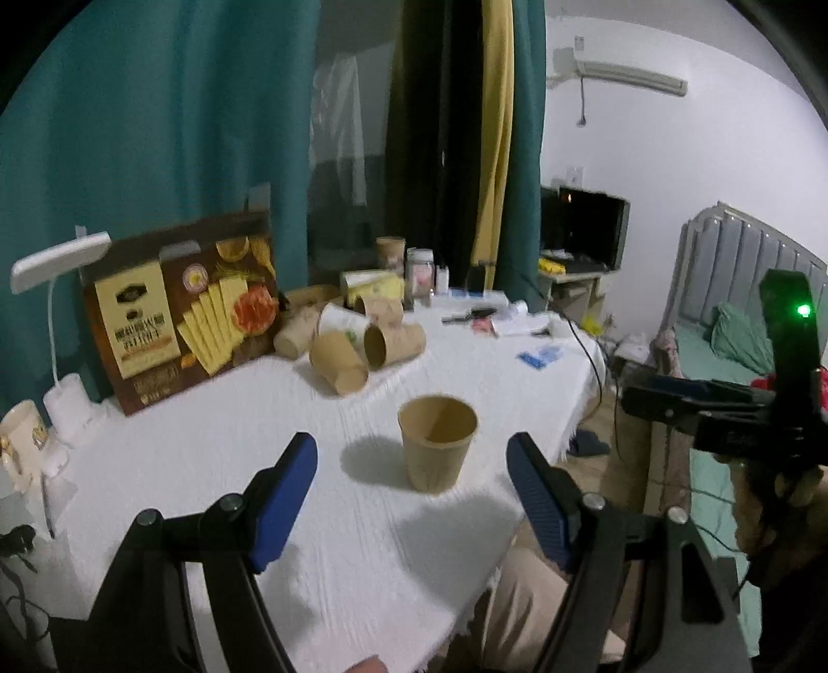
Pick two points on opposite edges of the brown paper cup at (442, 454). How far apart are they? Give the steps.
Physical size ≈ 9.5 cm
Opposite edges: (433, 395), (448, 488)
Size in pixels = √((448 − 433)² + (488 − 395)²) = 94 px
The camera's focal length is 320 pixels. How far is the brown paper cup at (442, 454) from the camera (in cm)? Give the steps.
Depth = focal length × physical size / size in pixels = 320 × 9.5 / 94 = 32.3 cm
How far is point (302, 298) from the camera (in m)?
0.648
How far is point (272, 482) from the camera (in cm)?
8.3
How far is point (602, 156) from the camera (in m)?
1.511
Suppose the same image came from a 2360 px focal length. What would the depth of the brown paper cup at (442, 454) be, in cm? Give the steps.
Depth = focal length × physical size / size in pixels = 2360 × 9.5 / 94 = 238.5 cm
